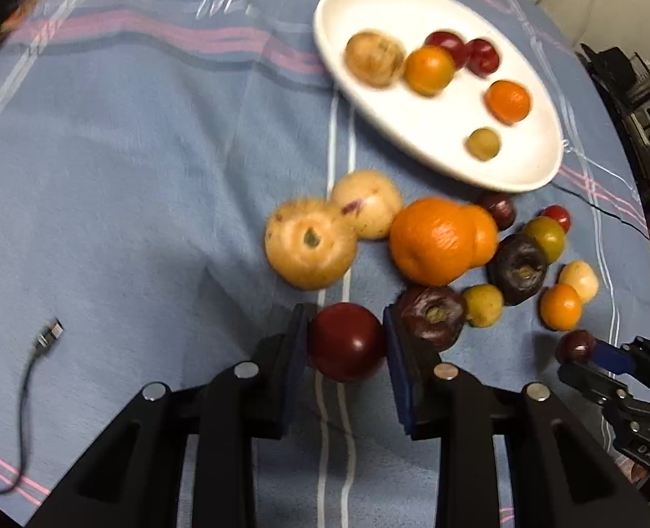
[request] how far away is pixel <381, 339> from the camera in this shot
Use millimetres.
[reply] approx. 114 millimetres
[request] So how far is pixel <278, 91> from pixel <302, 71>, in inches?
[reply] approx. 1.2 inches
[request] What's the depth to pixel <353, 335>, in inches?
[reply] approx. 4.3 inches
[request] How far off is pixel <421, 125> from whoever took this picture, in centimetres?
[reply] approx. 20.4 centimetres
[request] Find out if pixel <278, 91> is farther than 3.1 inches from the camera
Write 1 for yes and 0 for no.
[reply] 1
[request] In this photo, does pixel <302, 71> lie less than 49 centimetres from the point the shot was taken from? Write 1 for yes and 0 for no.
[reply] 1
